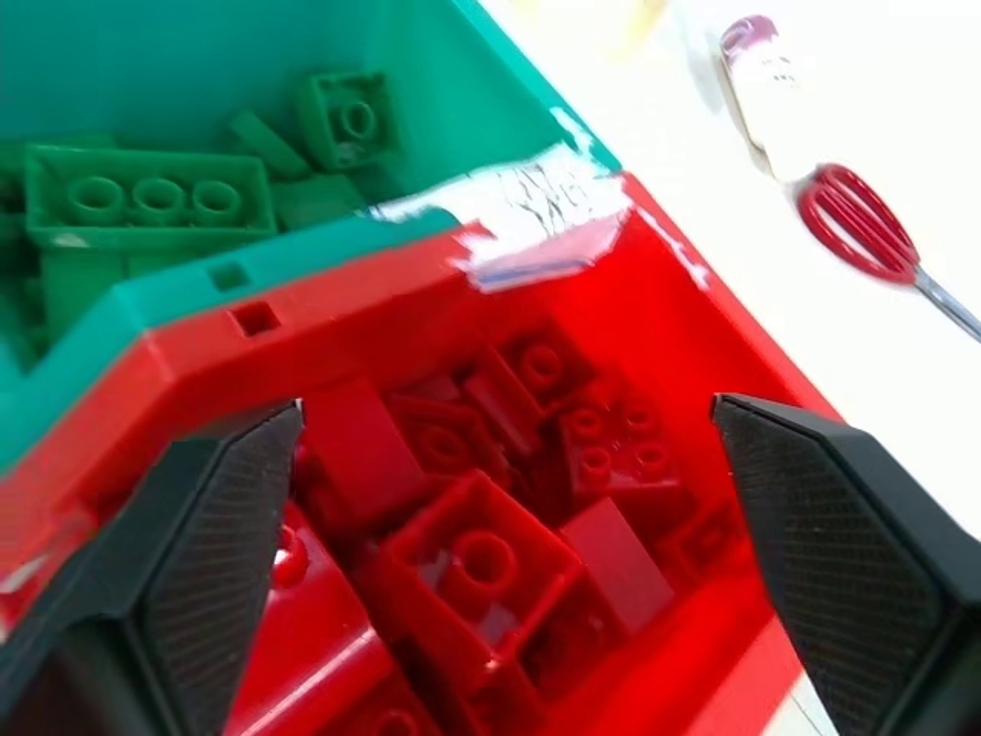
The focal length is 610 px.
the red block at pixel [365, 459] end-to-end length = 0.032 m
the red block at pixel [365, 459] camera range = 0.137 m
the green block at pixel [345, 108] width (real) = 0.034 m
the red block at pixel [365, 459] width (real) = 0.019 m
